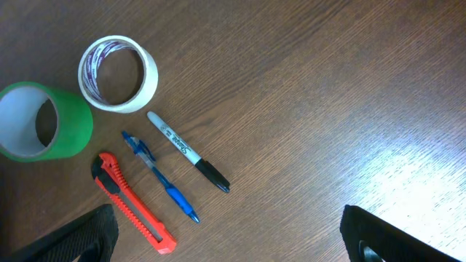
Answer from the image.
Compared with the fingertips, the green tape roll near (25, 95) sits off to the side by 0.244 metres to the left.
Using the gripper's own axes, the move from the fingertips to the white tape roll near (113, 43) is 0.145 metres to the left, 0.049 metres up and 0.232 metres forward.
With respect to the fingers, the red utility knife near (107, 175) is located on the left.
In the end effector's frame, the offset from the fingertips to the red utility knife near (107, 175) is 0.153 metres to the left, 0.100 metres down and 0.167 metres forward.
